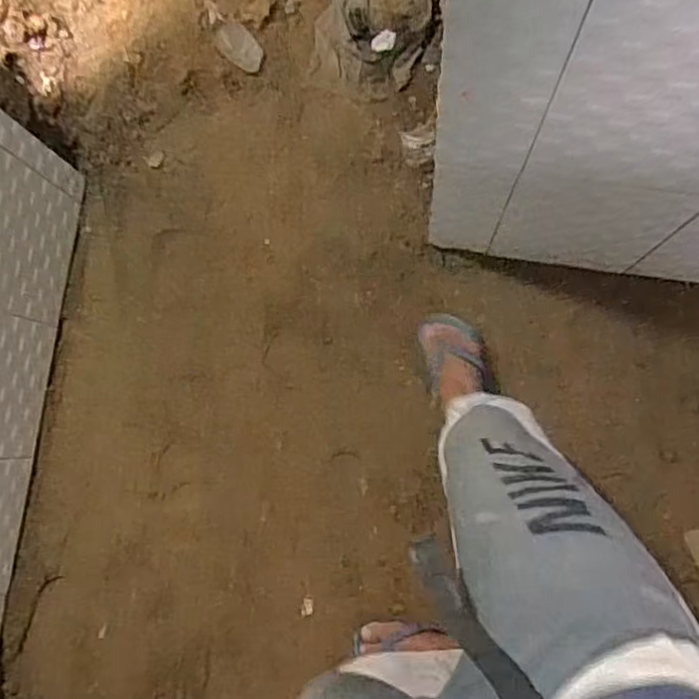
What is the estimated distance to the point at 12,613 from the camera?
1.272 m

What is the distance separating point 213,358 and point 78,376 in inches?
10.59

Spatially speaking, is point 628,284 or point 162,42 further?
point 162,42

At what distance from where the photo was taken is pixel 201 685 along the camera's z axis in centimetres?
126.0

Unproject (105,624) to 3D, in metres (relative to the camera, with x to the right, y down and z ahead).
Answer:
(-0.461, 0.520, 1.285)

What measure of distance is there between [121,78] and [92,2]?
188mm

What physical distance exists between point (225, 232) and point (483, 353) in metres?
0.570

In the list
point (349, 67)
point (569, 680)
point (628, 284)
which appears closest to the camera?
point (569, 680)

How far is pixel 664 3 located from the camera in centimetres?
53.9

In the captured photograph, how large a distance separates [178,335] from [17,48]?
0.718 metres

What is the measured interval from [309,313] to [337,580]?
0.513 metres

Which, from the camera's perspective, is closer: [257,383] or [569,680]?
[569,680]

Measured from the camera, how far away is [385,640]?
120.4 centimetres

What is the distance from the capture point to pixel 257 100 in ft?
4.777

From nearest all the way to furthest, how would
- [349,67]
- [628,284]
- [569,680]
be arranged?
[569,680] → [628,284] → [349,67]

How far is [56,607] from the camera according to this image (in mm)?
1289

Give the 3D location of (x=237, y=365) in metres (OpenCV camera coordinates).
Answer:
(-0.222, 0.033, 1.348)

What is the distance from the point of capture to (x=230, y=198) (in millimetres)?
1402

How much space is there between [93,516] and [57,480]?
0.101 metres

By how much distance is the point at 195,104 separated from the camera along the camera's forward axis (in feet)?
4.844

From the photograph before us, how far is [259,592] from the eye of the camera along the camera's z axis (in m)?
1.280

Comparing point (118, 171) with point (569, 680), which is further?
point (118, 171)

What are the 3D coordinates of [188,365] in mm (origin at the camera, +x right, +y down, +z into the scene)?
(-322, 33, 1355)
